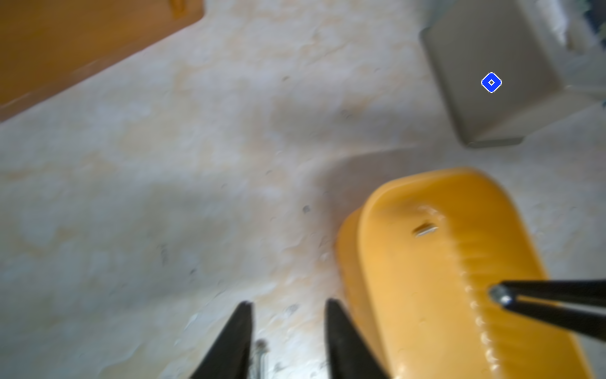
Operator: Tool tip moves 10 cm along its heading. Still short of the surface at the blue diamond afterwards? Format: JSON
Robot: {"answer": true}
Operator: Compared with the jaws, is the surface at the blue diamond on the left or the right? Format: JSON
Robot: {"answer": "right"}
